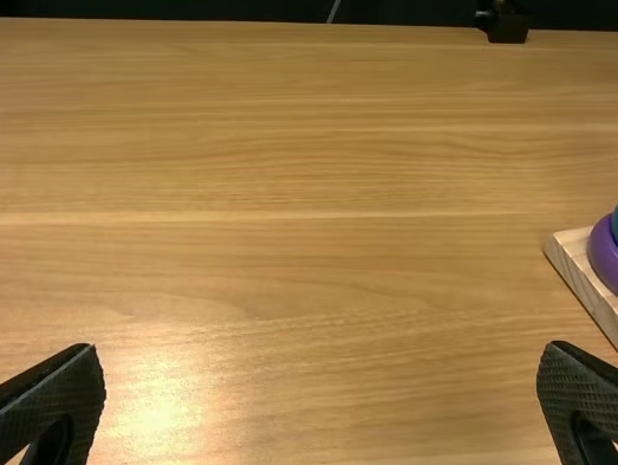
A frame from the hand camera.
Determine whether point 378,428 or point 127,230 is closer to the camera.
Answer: Point 378,428.
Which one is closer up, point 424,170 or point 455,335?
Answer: Point 455,335.
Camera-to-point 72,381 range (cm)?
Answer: About 7.4 centimeters.
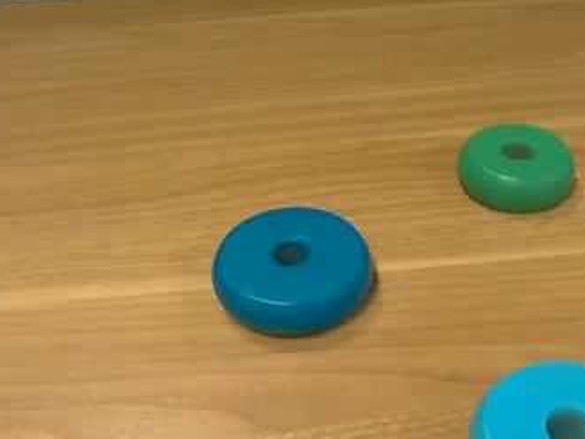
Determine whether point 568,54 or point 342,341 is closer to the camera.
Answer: Point 342,341.
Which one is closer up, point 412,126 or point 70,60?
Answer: Point 412,126.
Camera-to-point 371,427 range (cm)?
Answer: About 24.5 centimeters.
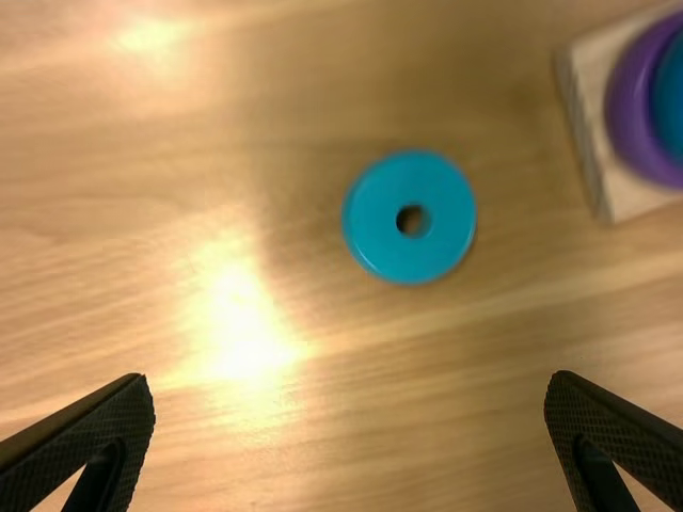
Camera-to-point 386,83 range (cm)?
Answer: About 19.6 centimeters.
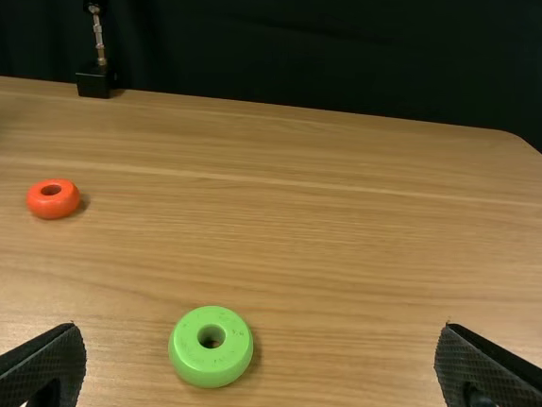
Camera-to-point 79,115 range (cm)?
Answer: About 48.8 centimeters.
